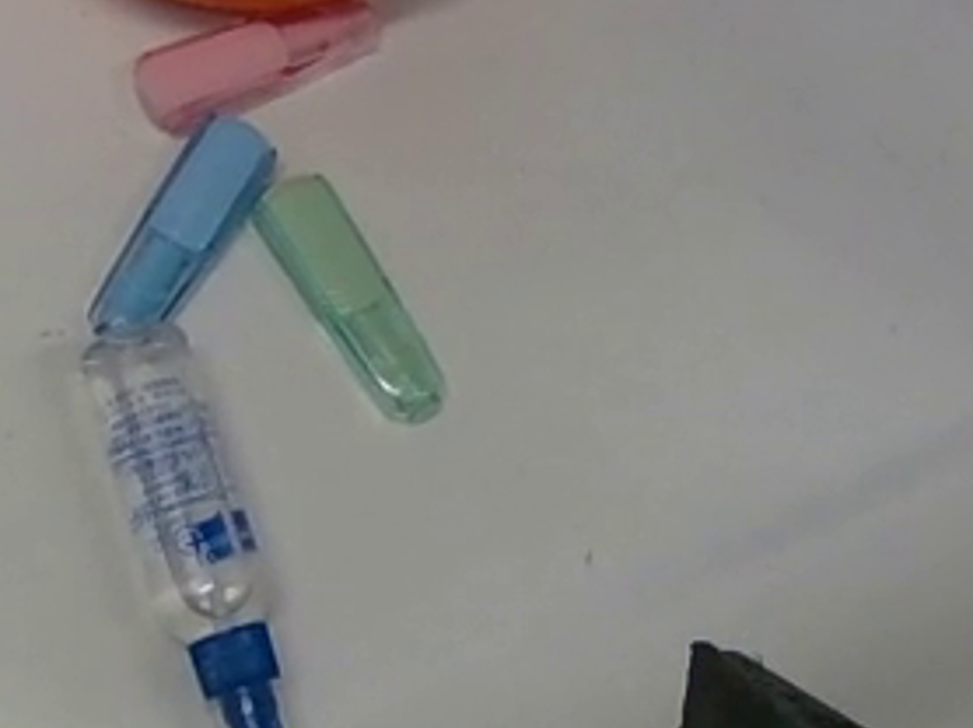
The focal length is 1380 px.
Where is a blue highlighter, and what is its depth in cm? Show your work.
Pixel: (225, 166)
Endpoints: (144, 211), (215, 255)
Apparent span = √((215 − 144)² + (255 − 211)²) = 84 px
True span ≈ 2.5 cm
Depth = focal length × true span ÷ apparent span = 1380 × 2.5 ÷ 84 = 41.1 cm
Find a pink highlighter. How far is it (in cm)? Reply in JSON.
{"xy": [225, 71], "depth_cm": 43.6}
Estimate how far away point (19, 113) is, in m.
0.430
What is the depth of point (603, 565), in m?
0.427
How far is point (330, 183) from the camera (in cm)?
44.5
